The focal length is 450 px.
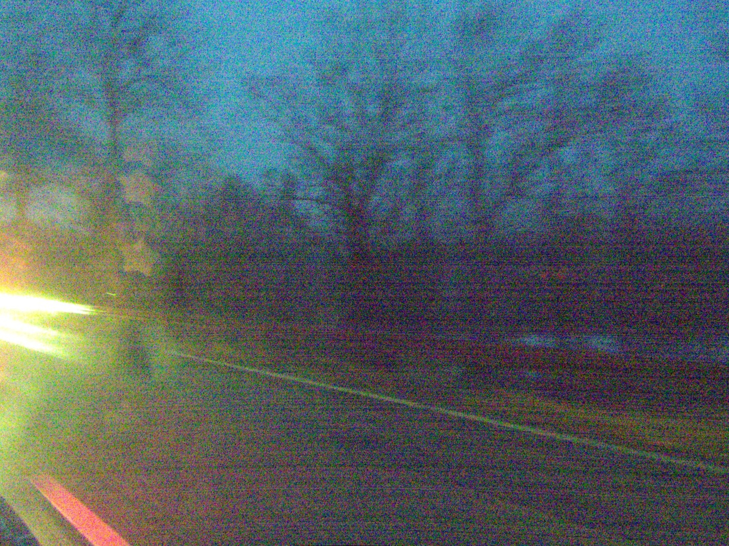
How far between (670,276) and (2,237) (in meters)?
59.5

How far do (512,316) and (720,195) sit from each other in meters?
16.0

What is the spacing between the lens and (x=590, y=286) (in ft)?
98.8

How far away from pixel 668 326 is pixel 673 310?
0.94 m

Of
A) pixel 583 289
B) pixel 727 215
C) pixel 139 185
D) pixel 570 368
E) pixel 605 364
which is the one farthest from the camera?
pixel 605 364

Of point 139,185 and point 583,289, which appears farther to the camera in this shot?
point 583,289

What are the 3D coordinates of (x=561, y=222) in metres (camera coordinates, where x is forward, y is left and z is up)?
(33.06, -14.05, 3.50)

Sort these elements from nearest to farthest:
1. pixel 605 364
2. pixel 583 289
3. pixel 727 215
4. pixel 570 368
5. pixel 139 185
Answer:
pixel 139 185 < pixel 727 215 < pixel 583 289 < pixel 570 368 < pixel 605 364

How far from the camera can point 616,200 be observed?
119ft

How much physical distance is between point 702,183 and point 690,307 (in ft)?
23.4

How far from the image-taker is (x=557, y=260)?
3268cm

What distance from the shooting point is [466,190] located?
34785 millimetres

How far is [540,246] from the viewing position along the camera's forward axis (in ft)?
120

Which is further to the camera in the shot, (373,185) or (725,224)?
(373,185)

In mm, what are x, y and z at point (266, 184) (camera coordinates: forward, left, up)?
(37801, 8194, 7264)

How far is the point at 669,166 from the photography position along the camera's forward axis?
109 feet

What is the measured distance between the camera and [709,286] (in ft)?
90.4

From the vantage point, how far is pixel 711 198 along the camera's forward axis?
26.5m

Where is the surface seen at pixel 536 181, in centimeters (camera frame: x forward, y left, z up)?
(3966, -1476, 762)

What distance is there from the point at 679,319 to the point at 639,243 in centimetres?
723

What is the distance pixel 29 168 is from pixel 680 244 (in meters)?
44.9

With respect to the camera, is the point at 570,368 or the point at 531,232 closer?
the point at 570,368

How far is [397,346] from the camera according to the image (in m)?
33.9
